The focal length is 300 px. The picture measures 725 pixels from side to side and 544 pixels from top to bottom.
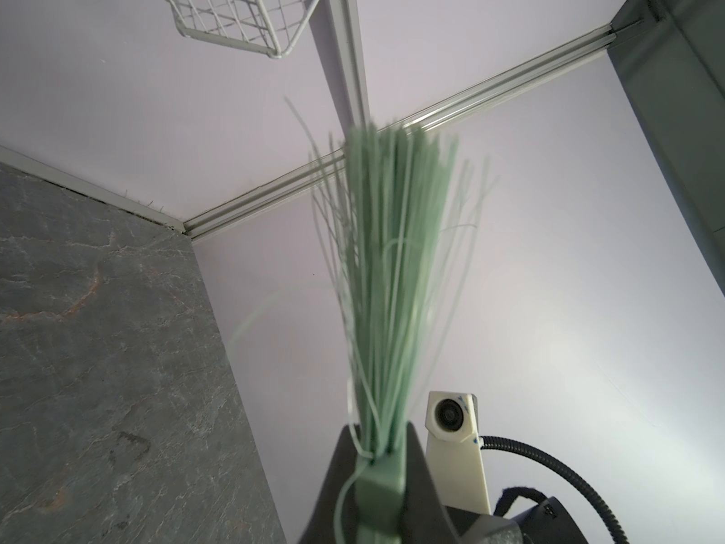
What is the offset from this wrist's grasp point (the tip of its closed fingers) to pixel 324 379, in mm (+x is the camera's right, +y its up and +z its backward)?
(-75, -149, -517)

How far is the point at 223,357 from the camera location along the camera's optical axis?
558mm

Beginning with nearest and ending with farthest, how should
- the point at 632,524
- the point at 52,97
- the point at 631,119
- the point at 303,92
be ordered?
the point at 52,97 → the point at 303,92 → the point at 632,524 → the point at 631,119

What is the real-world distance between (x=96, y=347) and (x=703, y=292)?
39.37 inches

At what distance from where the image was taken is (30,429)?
0.258m

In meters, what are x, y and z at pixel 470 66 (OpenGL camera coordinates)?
(0.204, 0.364, -0.568)

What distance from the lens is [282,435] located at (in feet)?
1.932

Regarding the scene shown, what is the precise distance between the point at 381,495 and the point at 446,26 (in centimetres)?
57.1

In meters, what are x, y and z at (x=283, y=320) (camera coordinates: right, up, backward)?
(-0.159, -0.091, -0.628)

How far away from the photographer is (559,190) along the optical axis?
0.621 m

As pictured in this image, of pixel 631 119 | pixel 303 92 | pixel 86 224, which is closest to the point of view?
pixel 86 224

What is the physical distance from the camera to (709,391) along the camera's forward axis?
1.891 ft

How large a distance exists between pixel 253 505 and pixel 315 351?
0.804 ft

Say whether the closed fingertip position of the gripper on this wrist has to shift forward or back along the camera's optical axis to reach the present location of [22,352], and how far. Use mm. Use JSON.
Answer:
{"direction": "forward", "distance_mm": 178}

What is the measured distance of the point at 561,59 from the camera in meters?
0.624

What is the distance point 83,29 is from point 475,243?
0.613 metres

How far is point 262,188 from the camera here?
0.636 meters

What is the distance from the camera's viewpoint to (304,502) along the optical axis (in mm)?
67

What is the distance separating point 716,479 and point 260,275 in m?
0.949

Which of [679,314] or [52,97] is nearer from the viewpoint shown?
[52,97]

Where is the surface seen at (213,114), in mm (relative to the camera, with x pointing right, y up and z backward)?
(-205, 204, -425)

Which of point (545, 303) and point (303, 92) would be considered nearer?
point (303, 92)

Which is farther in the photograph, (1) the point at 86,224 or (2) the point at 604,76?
(2) the point at 604,76

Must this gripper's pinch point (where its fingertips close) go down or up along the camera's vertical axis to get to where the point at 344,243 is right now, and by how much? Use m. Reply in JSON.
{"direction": "up", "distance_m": 0.057}

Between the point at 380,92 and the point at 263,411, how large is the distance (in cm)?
58.5

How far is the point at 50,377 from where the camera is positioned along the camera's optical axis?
0.286 m

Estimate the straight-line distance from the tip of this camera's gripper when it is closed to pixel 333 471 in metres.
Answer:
0.025
